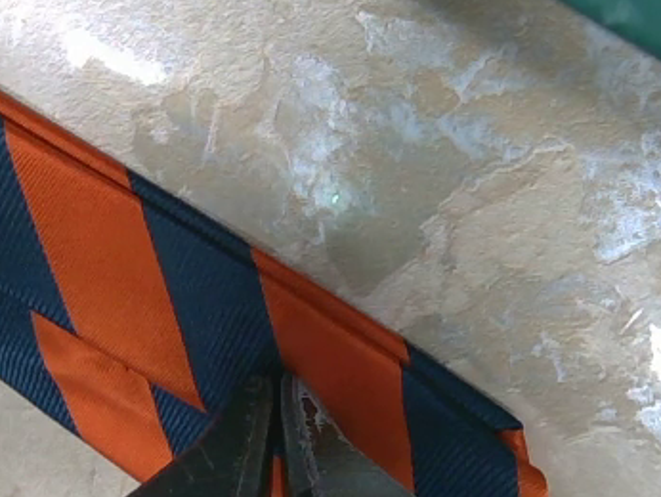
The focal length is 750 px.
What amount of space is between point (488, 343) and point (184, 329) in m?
0.059

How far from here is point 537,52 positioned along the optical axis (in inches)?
5.00

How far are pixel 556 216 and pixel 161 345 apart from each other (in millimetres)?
80

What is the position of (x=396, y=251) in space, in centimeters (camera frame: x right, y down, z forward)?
(1.2, 0.1, 14.2)

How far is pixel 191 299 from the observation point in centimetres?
14.8

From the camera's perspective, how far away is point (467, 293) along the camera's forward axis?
14.1 centimetres

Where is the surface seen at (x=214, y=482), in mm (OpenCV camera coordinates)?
(-14, 29, 90)

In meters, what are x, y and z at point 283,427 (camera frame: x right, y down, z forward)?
(-0.008, 0.030, 0.125)

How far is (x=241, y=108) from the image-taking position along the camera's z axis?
142 mm

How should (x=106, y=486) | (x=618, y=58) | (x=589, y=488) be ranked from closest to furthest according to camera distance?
(x=618, y=58) → (x=589, y=488) → (x=106, y=486)

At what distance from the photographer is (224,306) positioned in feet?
0.481

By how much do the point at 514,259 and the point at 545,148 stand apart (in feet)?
0.066

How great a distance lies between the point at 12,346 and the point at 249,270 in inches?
2.41

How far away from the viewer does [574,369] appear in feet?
0.459

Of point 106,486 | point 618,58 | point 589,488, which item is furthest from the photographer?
point 106,486

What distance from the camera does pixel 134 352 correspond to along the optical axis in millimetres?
153

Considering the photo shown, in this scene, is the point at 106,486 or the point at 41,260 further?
the point at 106,486

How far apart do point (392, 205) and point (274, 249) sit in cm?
2.5

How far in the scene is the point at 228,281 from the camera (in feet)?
0.478

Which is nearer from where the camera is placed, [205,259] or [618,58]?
[618,58]

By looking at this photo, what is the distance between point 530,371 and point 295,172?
0.058 meters

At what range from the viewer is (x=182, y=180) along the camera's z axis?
0.149m
